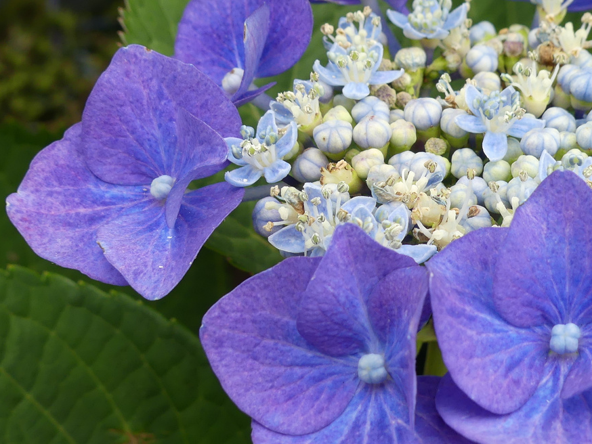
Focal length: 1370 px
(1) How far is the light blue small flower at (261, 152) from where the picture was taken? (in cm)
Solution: 19.0 cm
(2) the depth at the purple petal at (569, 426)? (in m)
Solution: 0.174 m
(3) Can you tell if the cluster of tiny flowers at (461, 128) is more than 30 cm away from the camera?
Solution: nope
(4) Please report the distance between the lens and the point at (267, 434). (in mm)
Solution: 179 mm
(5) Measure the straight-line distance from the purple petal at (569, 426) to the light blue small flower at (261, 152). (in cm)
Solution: 5.7 cm
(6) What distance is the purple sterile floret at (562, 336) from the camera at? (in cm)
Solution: 17.8 cm
